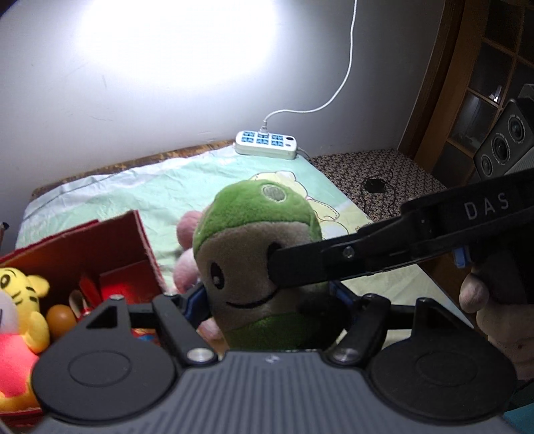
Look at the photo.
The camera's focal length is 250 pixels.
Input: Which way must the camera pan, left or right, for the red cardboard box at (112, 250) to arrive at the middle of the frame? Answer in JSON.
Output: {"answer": "left"}
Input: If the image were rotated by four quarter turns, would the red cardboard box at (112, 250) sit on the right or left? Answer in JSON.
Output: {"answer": "left"}
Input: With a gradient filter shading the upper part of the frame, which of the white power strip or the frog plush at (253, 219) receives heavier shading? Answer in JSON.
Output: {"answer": "the white power strip"}
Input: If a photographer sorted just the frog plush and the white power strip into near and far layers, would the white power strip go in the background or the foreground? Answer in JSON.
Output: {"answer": "the background"}
